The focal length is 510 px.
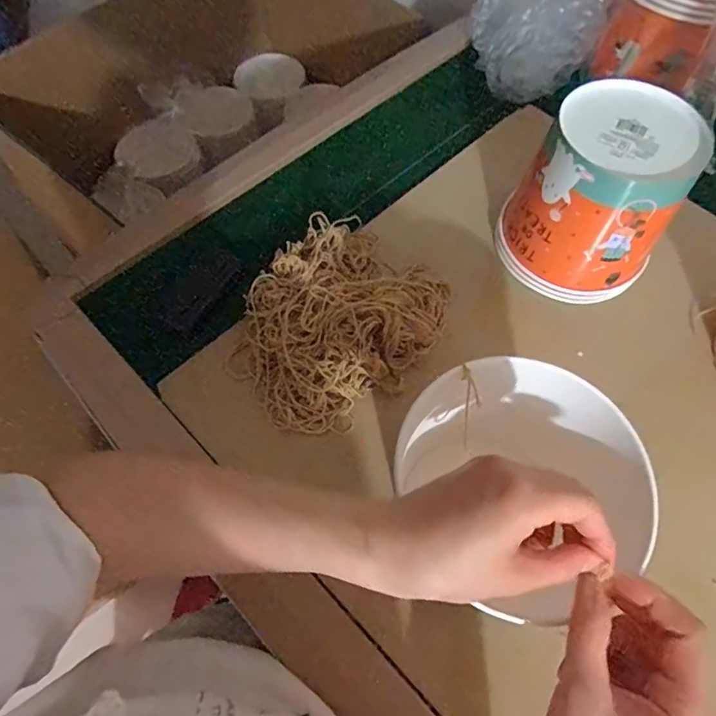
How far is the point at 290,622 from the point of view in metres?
0.38

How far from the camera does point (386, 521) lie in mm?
254

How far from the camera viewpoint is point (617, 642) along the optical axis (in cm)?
27.9

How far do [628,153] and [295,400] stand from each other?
36.5 cm

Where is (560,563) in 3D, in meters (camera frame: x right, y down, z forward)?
(0.101, 0.102, 0.253)

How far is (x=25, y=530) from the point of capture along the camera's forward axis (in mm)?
252

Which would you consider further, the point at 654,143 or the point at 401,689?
the point at 654,143

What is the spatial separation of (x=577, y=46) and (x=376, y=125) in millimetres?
265

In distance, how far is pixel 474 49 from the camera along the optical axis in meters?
0.70

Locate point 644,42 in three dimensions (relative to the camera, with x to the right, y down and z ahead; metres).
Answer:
(0.339, -0.374, 0.602)

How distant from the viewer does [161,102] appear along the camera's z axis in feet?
3.23

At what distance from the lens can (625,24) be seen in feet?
1.98

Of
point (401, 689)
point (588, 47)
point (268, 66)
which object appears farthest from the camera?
point (268, 66)

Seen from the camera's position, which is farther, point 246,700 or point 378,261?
point 378,261

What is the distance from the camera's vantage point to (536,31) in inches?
24.49

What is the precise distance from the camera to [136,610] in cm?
32.8

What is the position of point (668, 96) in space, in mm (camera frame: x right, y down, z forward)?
(282, -237, 462)

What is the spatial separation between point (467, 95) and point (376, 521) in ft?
2.01

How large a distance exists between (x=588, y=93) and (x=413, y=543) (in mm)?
428

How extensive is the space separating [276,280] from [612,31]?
517 mm

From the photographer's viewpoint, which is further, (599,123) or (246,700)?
(599,123)

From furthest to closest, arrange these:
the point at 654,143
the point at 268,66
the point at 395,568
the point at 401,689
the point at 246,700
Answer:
the point at 268,66 > the point at 654,143 > the point at 401,689 > the point at 246,700 > the point at 395,568

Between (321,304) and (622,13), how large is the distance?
515mm
